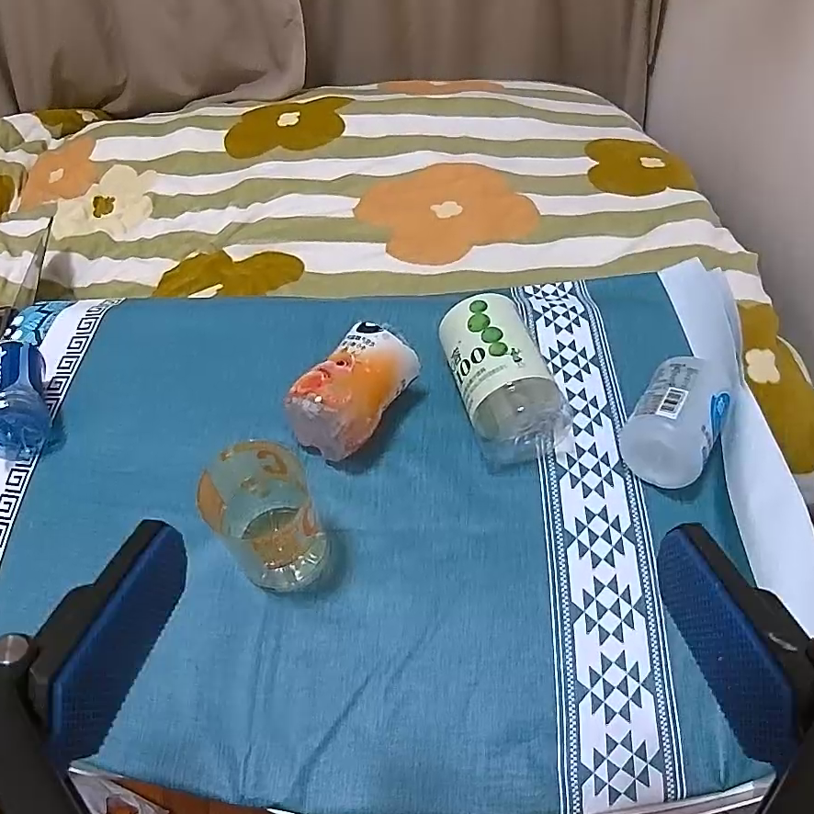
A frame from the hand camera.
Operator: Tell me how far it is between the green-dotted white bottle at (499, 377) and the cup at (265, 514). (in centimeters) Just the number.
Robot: 16.2
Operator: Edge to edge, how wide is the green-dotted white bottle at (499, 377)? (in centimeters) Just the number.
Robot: 5.8
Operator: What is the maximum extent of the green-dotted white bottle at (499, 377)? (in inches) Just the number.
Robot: 4.6
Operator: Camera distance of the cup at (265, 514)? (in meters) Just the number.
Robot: 0.274
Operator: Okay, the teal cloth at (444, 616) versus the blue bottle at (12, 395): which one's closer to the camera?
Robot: teal cloth
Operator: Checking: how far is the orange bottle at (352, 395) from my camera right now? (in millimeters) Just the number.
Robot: 346
